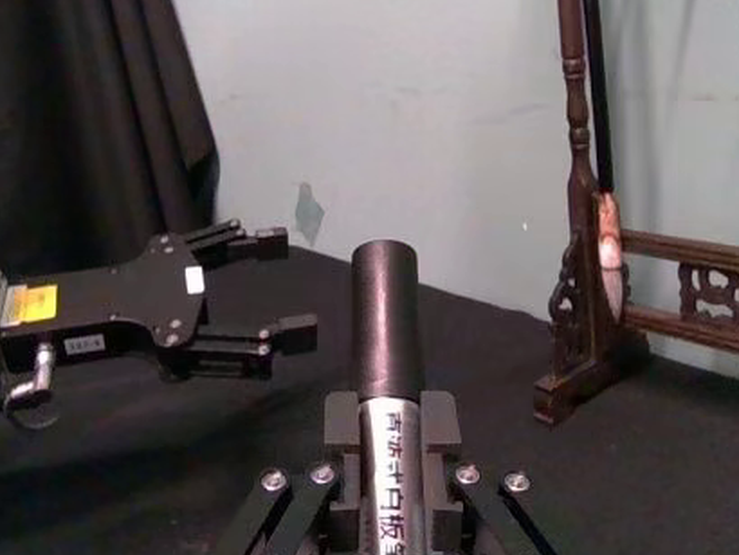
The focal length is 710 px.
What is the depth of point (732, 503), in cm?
33.0
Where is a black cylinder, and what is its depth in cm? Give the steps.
Location: (386, 336)
Opposite edges: (354, 320), (417, 320)
Span in the image = 417 − 354 = 63 px
Real span ≈ 1.5 cm
Distance from the camera = focal length × real span / span in the image = 710 × 1.5 / 63 = 16.9 cm
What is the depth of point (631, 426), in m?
0.40
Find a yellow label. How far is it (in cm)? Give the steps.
Location: (33, 303)
Opposite edges: (10, 306), (57, 303)
Span in the image = √((57 − 10)² + (306 − 303)²) = 47 px
Real span ≈ 2.2 cm
Distance from the camera = focal length × real span / span in the image = 710 × 2.2 / 47 = 33.2 cm
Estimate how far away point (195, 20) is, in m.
0.94
